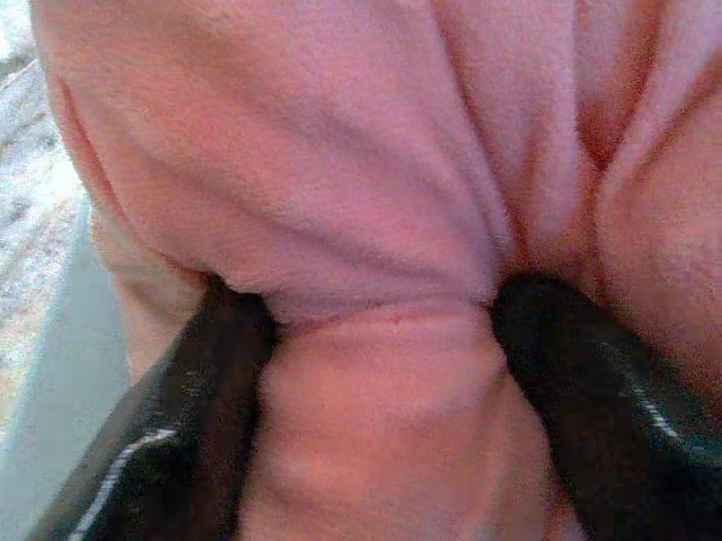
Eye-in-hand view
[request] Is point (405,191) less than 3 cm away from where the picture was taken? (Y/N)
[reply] N
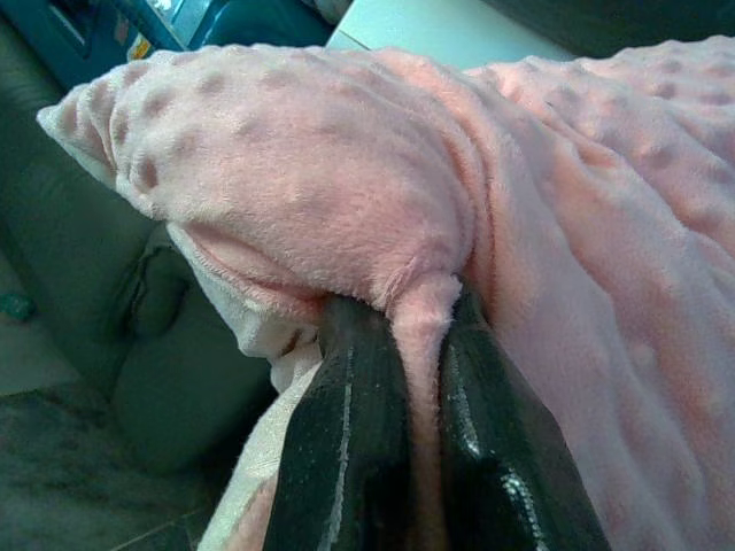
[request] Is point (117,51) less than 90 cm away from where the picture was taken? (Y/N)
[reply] Y
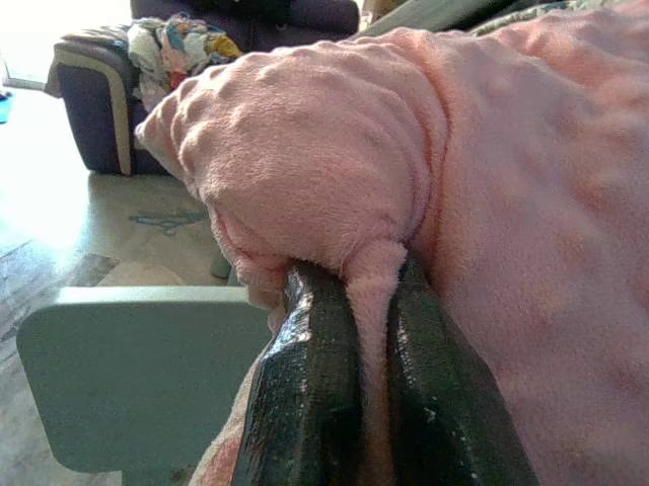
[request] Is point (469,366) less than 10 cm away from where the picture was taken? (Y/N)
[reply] Y
